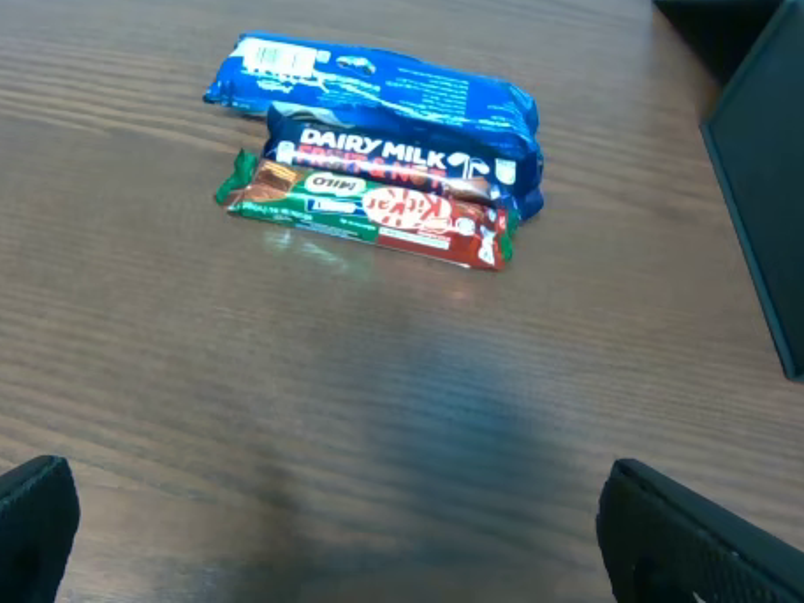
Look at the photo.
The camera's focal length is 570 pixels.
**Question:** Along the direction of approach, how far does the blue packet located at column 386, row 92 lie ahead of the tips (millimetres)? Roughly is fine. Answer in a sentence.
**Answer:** The along-axis distance from the fingertips to the blue packet located at column 386, row 92 works out to 233 mm.

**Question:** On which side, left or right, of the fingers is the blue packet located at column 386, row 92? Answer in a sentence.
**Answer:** With respect to the fingers, the blue packet located at column 386, row 92 is located on the right.

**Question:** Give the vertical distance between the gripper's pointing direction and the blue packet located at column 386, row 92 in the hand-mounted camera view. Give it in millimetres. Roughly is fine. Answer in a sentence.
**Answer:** Relative to where the jaws point in the wrist view, the blue packet located at column 386, row 92 is 34 mm up.

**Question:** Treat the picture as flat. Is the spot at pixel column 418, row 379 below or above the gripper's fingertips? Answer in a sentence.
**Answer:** In the picture, the spot at pixel column 418, row 379 is above the gripper's fingertips.

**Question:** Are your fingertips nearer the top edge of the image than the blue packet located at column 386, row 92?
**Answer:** No.

